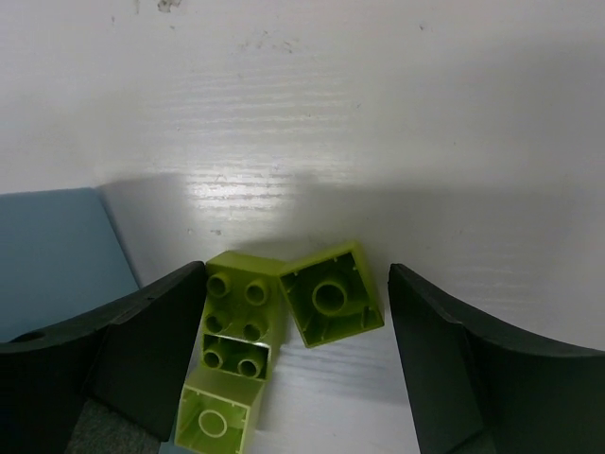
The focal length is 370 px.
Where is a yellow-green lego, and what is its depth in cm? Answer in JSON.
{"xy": [328, 288], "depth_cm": 14.2}
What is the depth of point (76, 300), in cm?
14.1
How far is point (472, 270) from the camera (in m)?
0.146
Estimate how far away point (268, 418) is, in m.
0.176
